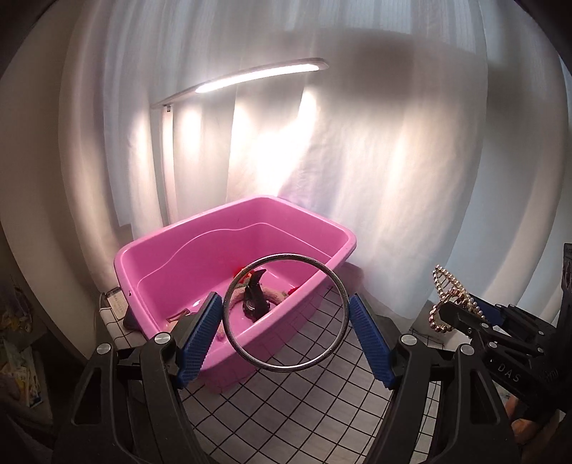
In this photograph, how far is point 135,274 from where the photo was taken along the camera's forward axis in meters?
0.297

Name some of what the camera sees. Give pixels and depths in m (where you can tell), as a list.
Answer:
- pink tub (322, 228): 0.429 m
- metal ring (285, 313)

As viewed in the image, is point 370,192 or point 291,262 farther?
point 291,262

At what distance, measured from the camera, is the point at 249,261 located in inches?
21.23

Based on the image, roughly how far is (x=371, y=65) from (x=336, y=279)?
0.385 m

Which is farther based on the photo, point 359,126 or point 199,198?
point 199,198

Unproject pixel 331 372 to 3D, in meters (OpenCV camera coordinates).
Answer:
(0.083, 0.244, 0.345)

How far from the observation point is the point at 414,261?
32.9 cm

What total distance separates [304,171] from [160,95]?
367mm

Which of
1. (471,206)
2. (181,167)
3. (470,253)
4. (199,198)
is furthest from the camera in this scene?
(199,198)

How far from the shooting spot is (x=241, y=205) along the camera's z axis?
1.493 ft

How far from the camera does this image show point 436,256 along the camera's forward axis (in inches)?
11.82

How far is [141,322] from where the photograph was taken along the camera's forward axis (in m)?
0.186

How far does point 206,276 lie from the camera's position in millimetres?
447

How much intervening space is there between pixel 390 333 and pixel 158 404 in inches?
3.47

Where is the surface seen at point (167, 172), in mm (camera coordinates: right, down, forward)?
(-272, -152, 433)

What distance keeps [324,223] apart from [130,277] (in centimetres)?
35.4

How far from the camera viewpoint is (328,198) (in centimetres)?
45.0
